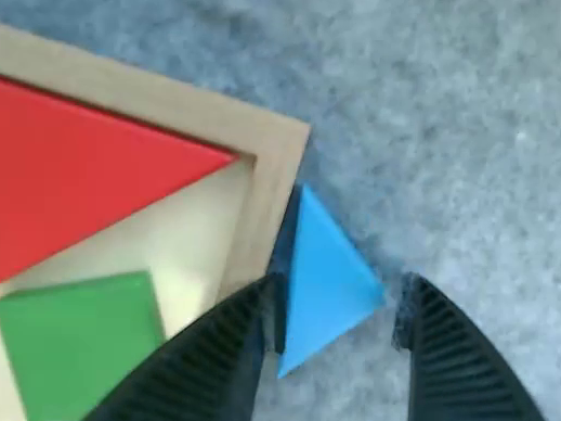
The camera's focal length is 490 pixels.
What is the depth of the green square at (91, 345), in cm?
11.8
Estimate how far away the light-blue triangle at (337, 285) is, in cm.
12.1
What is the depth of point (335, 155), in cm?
12.4
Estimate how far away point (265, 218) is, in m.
0.118
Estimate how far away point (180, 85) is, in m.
0.112
